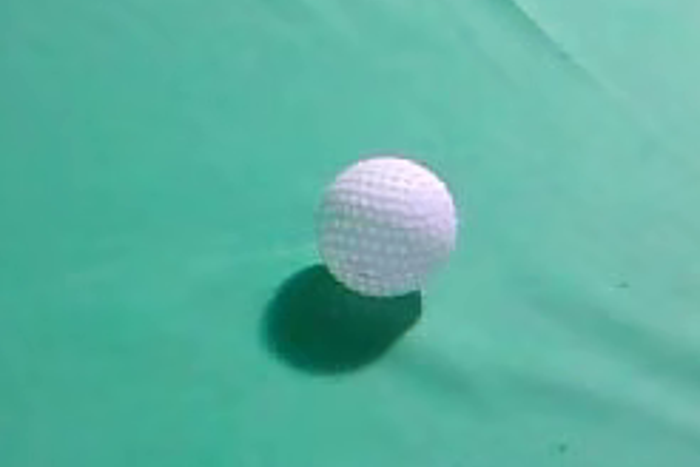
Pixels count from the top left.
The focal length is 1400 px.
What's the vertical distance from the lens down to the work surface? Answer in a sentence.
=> The camera is at 26.0 cm.
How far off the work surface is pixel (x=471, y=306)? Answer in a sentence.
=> Its height is 0.0 cm.
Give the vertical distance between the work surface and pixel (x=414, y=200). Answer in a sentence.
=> Its height is 3.7 cm.
